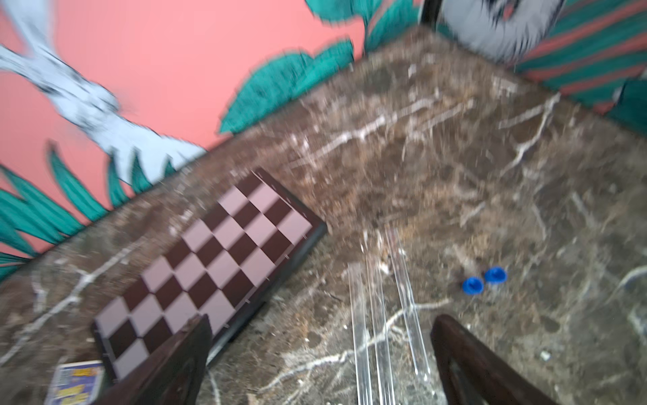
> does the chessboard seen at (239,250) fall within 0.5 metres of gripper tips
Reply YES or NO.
YES
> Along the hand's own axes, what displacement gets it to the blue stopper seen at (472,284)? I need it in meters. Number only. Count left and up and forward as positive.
[-0.173, -0.109, 0.122]
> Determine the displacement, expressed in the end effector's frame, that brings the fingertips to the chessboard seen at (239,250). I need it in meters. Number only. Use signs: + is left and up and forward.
[0.101, -0.102, 0.168]
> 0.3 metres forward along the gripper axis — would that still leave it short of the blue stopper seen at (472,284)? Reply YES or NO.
NO
